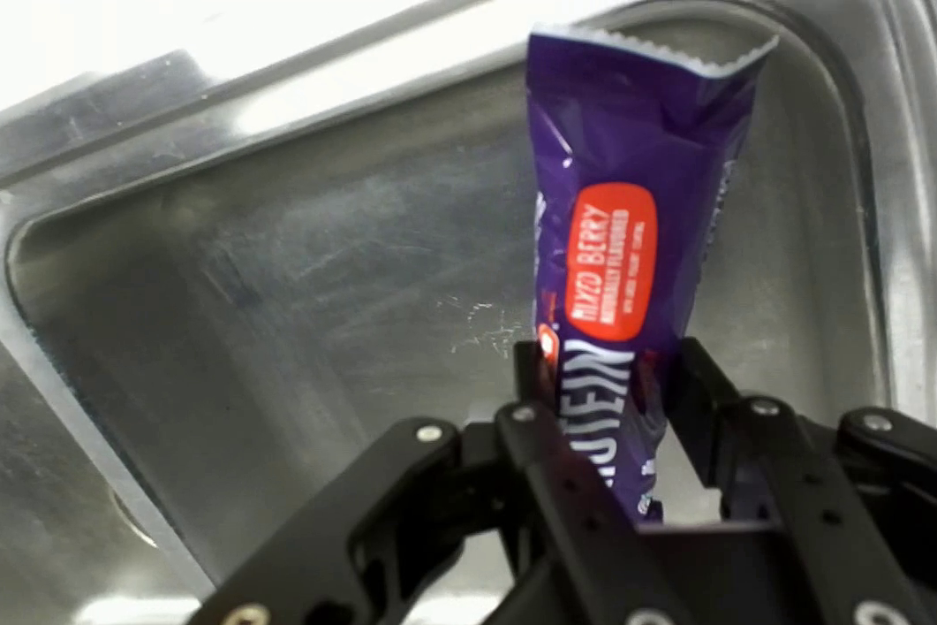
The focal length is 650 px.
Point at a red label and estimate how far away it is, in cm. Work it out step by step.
Position in the image: (611, 255)
Opposite edges: (568, 258), (654, 264)
Span in pixels = √((654 - 568)² + (264 - 258)²) = 86 px
Physical span ≈ 1.8 cm
Distance = focal length · physical span / span in pixels = 650 · 1.8 / 86 = 13.6 cm
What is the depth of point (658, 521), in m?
0.194
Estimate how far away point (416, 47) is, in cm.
18.7
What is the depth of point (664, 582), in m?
0.077
